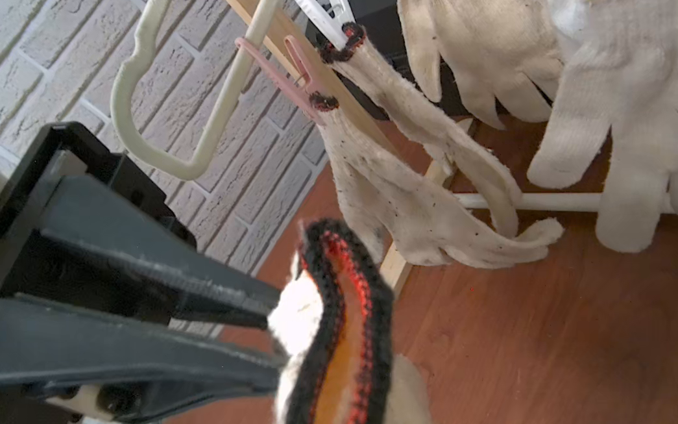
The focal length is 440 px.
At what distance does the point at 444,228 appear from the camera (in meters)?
0.320

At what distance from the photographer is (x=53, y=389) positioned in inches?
4.40

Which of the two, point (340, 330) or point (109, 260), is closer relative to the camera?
point (340, 330)

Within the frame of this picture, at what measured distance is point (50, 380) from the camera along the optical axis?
0.353ft

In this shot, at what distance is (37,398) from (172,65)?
2.036 ft

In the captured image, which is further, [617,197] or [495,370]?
[495,370]

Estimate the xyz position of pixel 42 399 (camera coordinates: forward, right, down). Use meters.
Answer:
(0.115, -0.083, 0.049)

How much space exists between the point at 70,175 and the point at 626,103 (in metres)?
0.256

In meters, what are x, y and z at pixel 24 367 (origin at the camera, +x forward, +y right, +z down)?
(0.106, -0.082, 0.038)

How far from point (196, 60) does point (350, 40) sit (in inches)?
18.26

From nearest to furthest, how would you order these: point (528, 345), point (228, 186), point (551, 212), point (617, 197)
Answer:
point (617, 197), point (528, 345), point (551, 212), point (228, 186)

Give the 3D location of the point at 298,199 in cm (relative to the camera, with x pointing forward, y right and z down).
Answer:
(78.6, -7.7, -2.1)

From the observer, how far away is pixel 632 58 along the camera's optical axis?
213 millimetres

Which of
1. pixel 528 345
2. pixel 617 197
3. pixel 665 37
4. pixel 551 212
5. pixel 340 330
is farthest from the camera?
pixel 551 212

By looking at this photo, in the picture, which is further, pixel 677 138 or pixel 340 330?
pixel 677 138

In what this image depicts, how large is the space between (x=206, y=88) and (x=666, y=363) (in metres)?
0.636

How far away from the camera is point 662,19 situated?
0.194m

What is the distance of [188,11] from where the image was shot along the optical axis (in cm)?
65.6

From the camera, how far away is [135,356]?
10.9 cm

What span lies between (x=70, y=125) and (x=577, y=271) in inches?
13.48

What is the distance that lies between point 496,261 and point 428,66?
0.167 meters

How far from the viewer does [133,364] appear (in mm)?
109

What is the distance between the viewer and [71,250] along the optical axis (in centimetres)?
12.7
